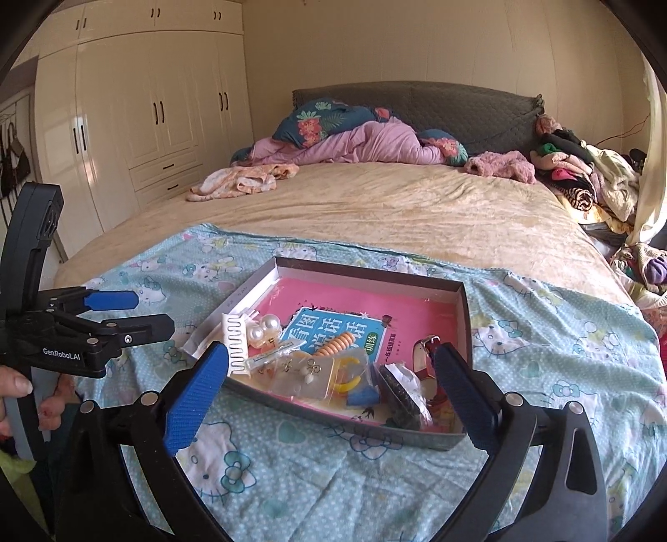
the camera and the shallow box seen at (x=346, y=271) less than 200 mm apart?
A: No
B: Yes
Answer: A
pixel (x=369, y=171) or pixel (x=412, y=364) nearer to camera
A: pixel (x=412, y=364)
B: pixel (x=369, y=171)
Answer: A
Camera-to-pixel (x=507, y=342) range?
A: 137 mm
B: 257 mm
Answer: B
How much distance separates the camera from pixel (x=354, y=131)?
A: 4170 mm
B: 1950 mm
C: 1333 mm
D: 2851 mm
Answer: C
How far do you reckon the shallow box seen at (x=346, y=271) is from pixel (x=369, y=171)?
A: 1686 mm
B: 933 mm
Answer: B
